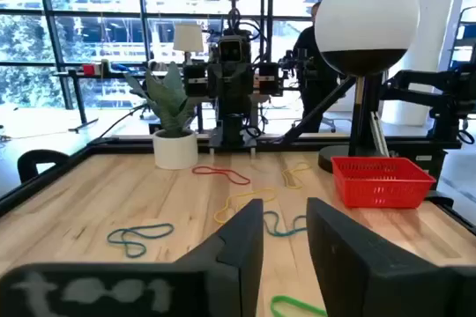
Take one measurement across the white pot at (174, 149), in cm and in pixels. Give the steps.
Physical size ~ 9.4 cm
Edges: (154, 150), (197, 150)
Apparent size = 197 - 154 = 43 px
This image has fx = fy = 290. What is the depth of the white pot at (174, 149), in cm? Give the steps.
Depth = focal length * physical size / apparent size = 290 * 9.4 / 43 = 63.4 cm
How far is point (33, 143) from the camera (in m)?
3.181
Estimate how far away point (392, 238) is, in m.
0.411
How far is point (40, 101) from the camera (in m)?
3.648
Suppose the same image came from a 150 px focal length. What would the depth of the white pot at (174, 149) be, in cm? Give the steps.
Depth = focal length * physical size / apparent size = 150 * 9.4 / 43 = 32.8 cm
